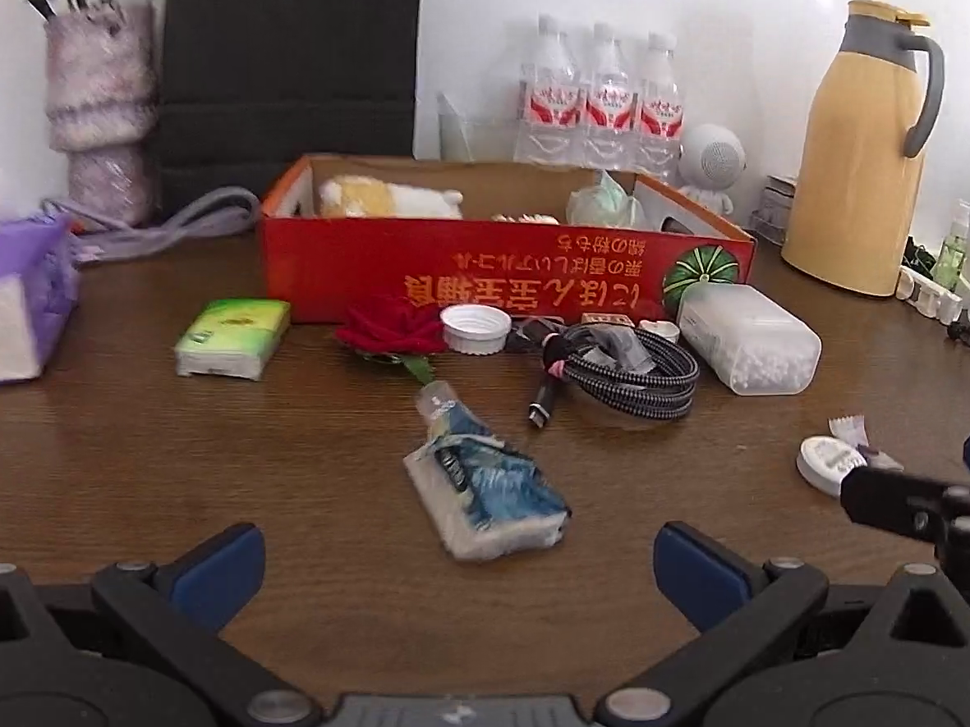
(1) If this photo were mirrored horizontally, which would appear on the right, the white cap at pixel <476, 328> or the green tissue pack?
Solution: The green tissue pack.
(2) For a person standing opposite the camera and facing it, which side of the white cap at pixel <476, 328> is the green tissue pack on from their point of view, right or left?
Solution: Right.
